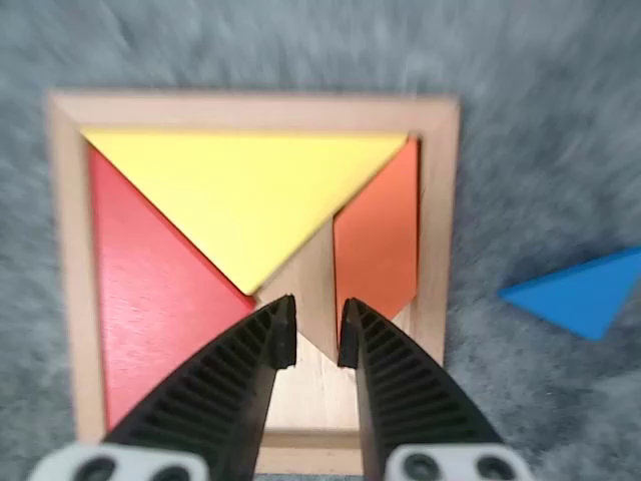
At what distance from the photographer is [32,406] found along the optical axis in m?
0.161

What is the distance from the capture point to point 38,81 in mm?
142

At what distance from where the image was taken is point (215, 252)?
140 millimetres

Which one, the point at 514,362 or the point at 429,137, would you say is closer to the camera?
the point at 429,137

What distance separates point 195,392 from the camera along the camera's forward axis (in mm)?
89

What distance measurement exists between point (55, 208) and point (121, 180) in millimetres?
31

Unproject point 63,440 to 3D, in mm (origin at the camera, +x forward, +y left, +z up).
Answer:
(163, 96, -72)

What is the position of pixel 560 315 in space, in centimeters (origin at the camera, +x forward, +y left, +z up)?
(14.6, -7.4, -2.4)

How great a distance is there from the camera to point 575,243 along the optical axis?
14.9 centimetres

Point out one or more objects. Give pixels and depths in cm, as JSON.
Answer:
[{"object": "tray", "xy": [440, 210], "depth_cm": 13.8}, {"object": "light blue triangle", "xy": [581, 294], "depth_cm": 14.4}, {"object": "yellow triangle", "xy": [245, 194], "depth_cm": 13.7}, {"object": "orange parallelogram", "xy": [375, 252], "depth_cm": 13.9}]

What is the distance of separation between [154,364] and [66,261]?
4.3cm

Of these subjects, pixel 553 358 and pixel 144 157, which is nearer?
pixel 144 157

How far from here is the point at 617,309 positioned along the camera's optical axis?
0.475 feet

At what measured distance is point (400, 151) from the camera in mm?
134

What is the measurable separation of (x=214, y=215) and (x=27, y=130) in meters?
0.068

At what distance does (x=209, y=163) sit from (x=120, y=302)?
0.053m

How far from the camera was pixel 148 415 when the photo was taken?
8.2 cm
